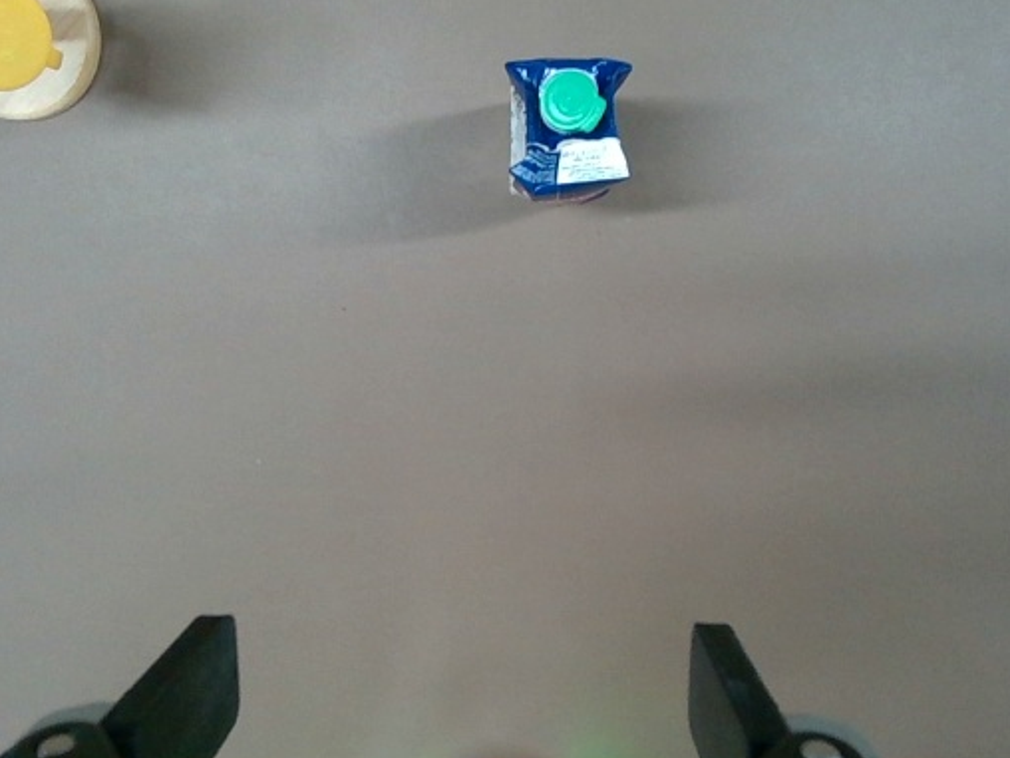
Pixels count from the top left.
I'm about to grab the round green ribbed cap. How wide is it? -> 3.4 cm
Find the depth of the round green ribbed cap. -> 40.6 cm
